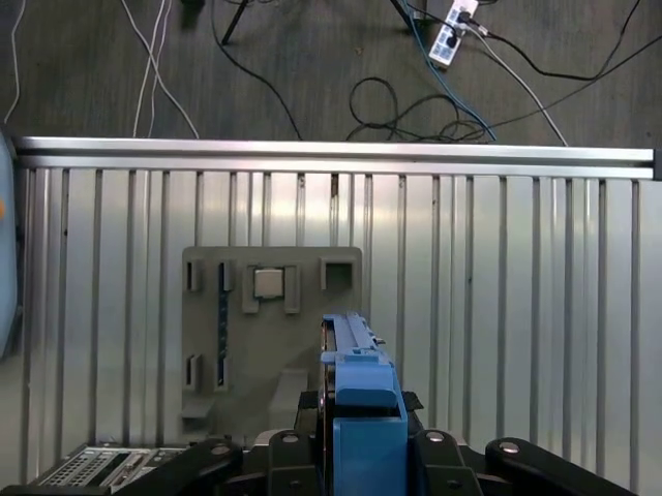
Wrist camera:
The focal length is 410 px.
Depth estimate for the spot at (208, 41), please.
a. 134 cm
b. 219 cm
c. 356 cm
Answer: a. 134 cm
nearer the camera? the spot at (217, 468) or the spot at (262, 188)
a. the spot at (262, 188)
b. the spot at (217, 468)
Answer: b. the spot at (217, 468)
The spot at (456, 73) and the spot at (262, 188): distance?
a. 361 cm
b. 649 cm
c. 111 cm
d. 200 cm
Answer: c. 111 cm
